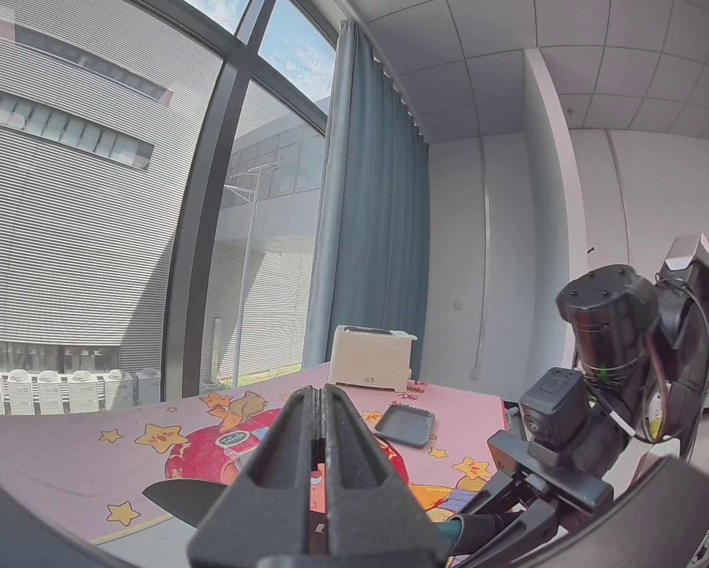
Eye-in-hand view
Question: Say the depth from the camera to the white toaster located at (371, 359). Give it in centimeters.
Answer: It's about 71.1 cm away.

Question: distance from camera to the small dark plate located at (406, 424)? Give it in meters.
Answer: 0.510 m, roughly.

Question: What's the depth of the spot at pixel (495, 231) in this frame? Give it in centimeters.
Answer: It's 252.4 cm away.

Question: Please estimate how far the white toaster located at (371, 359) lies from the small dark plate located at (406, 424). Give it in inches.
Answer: 8.9 in

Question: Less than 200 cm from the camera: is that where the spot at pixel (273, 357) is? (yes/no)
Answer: Yes.

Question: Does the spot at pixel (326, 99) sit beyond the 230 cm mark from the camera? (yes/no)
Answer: No.

